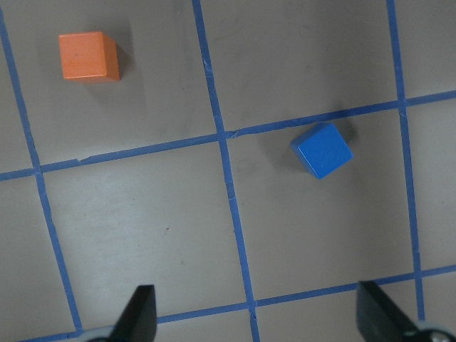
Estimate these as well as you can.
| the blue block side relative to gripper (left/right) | Right. |
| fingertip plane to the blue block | 232 millimeters. |
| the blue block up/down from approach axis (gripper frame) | Up: 58 millimeters. |
